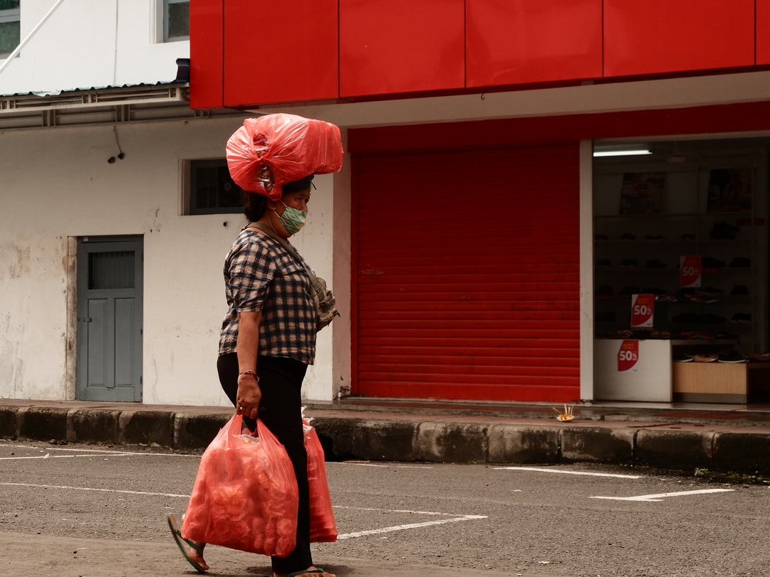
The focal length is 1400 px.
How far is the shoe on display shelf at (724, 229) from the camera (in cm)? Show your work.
Opposite edges: (709, 231), (739, 230)
Physical span ≈ 34.7 cm
Span in the image = √((739 − 709)² + (231 − 230)²) = 30 px
Distance from the camera = focal length × physical span ÷ span in the image = 1400 × 34.7 ÷ 30 = 1619.3 cm
